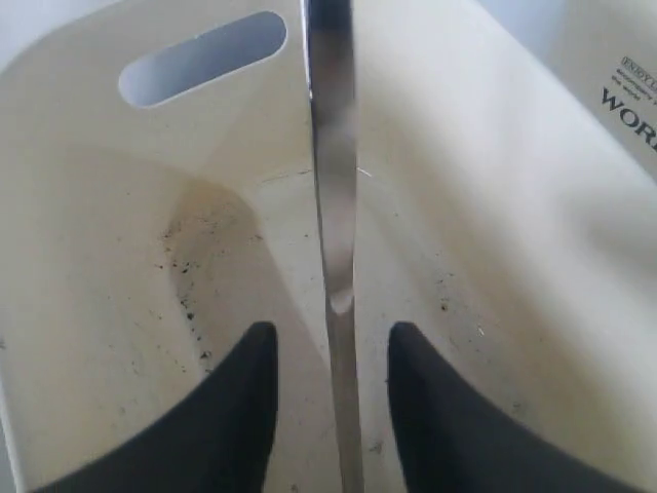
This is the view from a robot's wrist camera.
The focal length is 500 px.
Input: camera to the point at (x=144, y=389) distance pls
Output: 20.0 cm
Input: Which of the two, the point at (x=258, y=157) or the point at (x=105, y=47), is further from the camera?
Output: the point at (x=258, y=157)
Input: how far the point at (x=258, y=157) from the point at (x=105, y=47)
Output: 11.2 cm
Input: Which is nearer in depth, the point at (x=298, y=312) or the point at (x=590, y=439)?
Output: the point at (x=590, y=439)
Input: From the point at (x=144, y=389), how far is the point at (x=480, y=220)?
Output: 17.3 cm
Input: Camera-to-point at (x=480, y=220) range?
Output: 25.6 cm
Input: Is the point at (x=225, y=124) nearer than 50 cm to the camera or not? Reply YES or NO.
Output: YES
